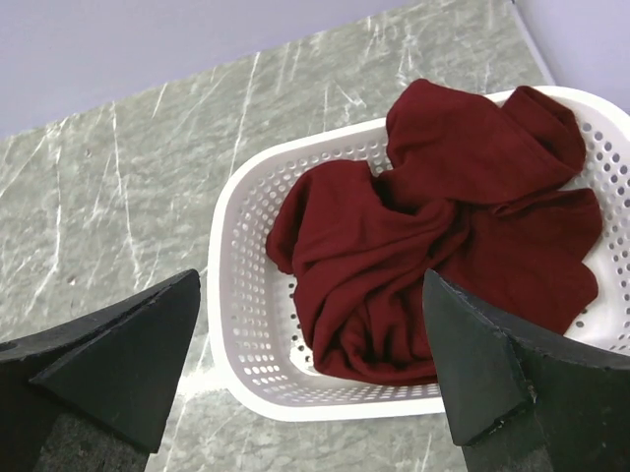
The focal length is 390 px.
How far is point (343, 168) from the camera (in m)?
0.34
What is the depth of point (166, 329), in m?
0.12
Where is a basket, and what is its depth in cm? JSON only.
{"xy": [261, 354], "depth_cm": 34.6}
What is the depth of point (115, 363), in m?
0.09
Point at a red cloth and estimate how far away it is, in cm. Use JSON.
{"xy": [469, 206], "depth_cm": 34.7}
